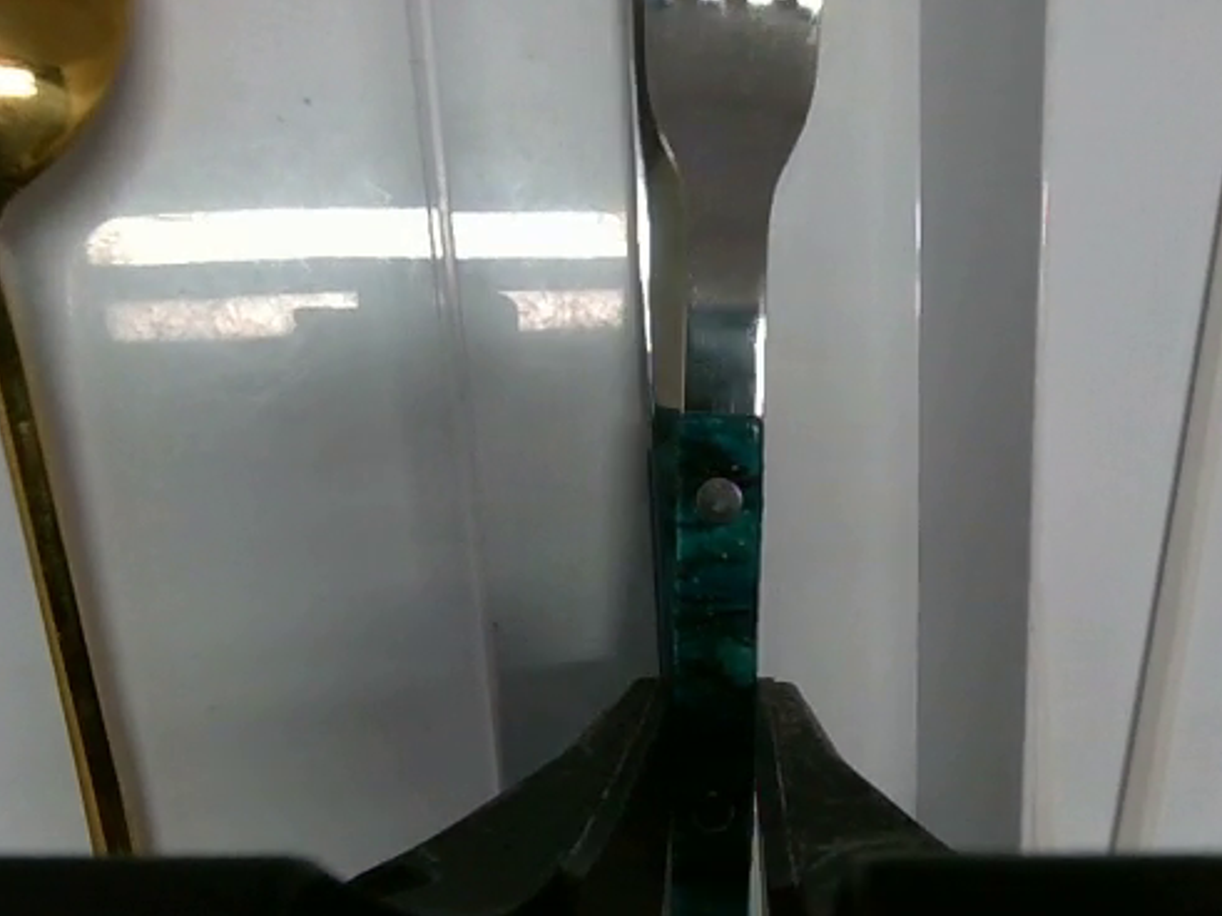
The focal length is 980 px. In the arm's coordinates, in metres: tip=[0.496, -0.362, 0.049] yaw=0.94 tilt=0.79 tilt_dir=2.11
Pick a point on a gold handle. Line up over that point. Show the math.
Gold handle: at (51, 601)
Going straight down, the gripper lands at: (712, 701)
Offset right in the picture ≈ -0.090 m
Offset up in the picture ≈ 0.017 m
Picture right, in the arm's axes = (cos(yaw), sin(yaw)) = (cos(0.94), sin(0.94)) = (0.590, 0.808)
Picture up, in the arm's axes = (-sin(yaw), cos(yaw)) = (-0.808, 0.590)
Move = offset right × picture right + offset up × picture up = -0.090 × (0.590, 0.808) + 0.017 × (-0.808, 0.590) = (-0.067, -0.063) m
Goal = tip + move = (0.496, -0.362) + (-0.067, -0.063) = (0.429, -0.425) m
Distance to move = √((-0.067)² + (-0.063)²) = 0.092 m
Lined up already (within 0.02 m)? 0.092 ≥ 0.02, so no
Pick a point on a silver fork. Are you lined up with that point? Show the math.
Silver fork: at (725, 53)
Going straight down, the gripper lands at: (712, 701)
Offset right in the picture ≈ 0.001 m
Offset up in the picture ≈ 0.091 m
Picture right, in the arm's axes = (cos(yaw), sin(yaw)) = (cos(0.94), sin(0.94)) = (0.590, 0.808)
Picture up, in the arm's axes = (-sin(yaw), cos(yaw)) = (-0.808, 0.590)
Move = offset right × picture right + offset up × picture up = 0.001 × (0.590, 0.808) + 0.091 × (-0.808, 0.590) = (-0.073, 0.054) m
Goal = tip + move = (0.496, -0.362) + (-0.073, 0.054) = (0.423, -0.308) m
Distance to move = √((-0.073)² + 0.054²) = 0.091 m
Lined up (within 0.02 m)? 0.091 ≥ 0.02, so no
